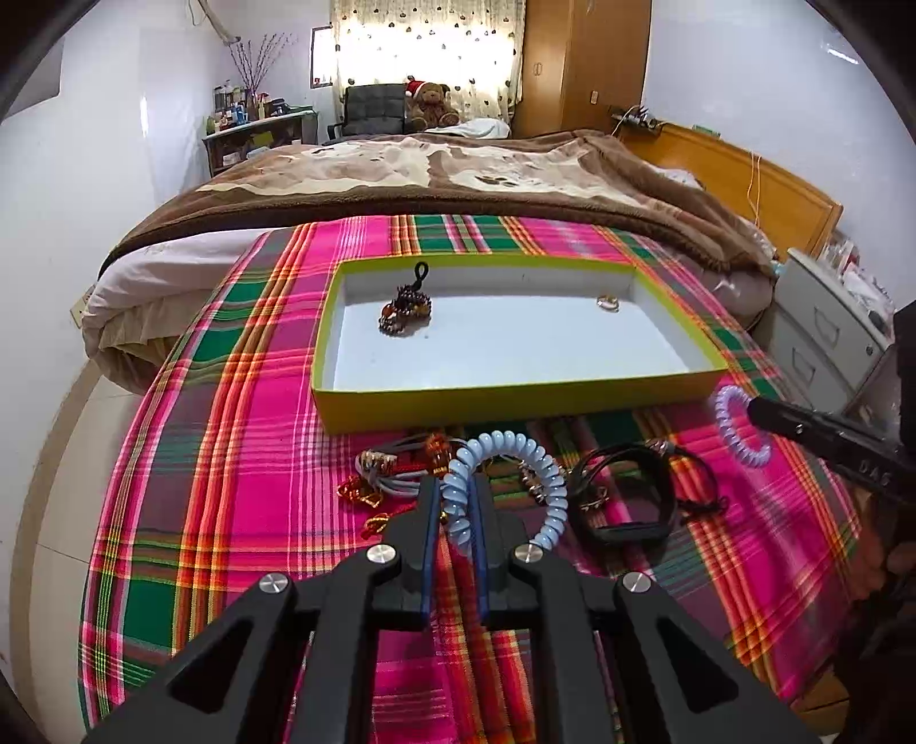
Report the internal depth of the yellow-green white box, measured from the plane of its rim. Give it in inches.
1.2
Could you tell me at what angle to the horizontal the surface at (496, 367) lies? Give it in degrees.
0
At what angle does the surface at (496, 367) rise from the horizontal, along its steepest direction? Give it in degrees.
0
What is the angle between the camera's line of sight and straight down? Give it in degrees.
46
